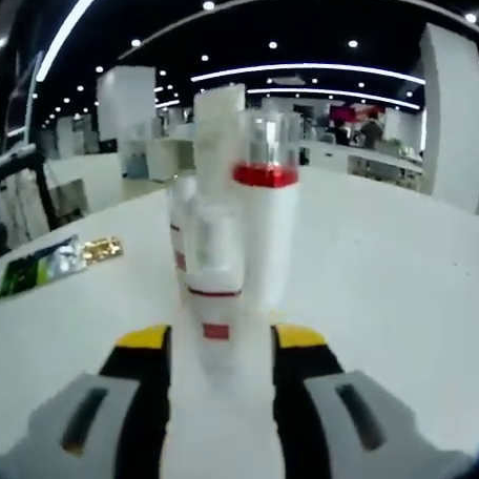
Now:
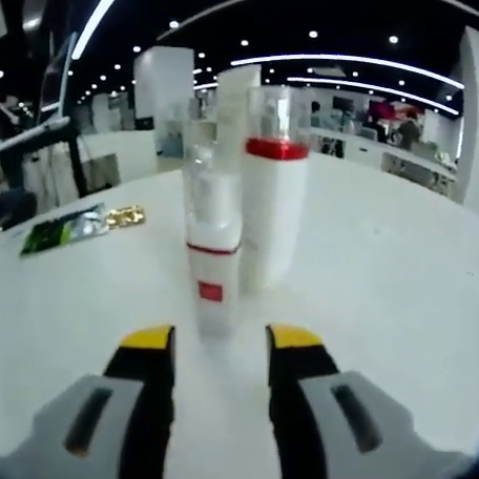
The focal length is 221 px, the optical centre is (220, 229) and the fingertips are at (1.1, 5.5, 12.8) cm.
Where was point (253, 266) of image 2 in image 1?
[250, 292]
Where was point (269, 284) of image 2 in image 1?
[267, 306]
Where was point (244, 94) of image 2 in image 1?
[228, 118]
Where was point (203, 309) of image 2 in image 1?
[208, 347]
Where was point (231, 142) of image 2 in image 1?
[214, 168]
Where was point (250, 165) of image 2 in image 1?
[239, 193]
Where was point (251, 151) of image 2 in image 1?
[240, 179]
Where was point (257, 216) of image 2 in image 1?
[250, 244]
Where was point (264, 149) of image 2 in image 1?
[254, 177]
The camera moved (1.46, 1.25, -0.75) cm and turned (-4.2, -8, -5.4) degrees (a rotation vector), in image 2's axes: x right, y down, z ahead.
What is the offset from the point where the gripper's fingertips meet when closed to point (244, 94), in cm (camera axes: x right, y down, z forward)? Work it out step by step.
Same point in image 1: (228, 118)
Lens distortion: large, but it has little effect on this depth
With the camera's turn undone = (228, 118) rotated by (4.2, 8, 5.4) degrees = (272, 97)
Shift in x = 272 - 244 = 28 px
Pixels from centre = 272 - 220 = 52 px
Depth = (focal length * move right - pixels from centre * move ahead) / shift = (221 * 1.46 - 52 * (-0.75)) / 28 = (322.66 - (-39)) / 28 = 361.66 / 28 = 12.9 cm
Right of the camera ~ 1.6 cm
Down from the camera ~ -9.2 cm
Offset = (right, down, depth) - fingertips = (1.6, -9.2, 12.9) - (1.1, 5.5, 12.8) = (0.5, -14.7, 0.1) cm
Between the fingers? no
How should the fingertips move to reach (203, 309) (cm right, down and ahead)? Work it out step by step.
Same point in image 1: (208, 347)
Lens distortion: large, but it has little effect on this depth
With the camera's turn undone = (208, 347) rotated by (4.2, 8, 5.4) degrees = (229, 327)
Shift in x = 229 - 203 = 26 px
Pixels from centre = 229 - 220 = 9 px
Depth = (focal length * move right - pixels from centre * move ahead) / shift = (221 * 1.46 - 9 * (-0.75)) / 26 = (322.66 - (-6.75)) / 26 = 329.41 / 26 = 12.7 cm
Right of the camera ~ -1.1 cm
Down from the camera ~ 4.8 cm
Offset = (right, down, depth) - fingertips = (-1.1, 4.8, 12.7) - (1.1, 5.5, 12.8) = (-2.2, -0.7, -0.1) cm
Between the fingers? maybe
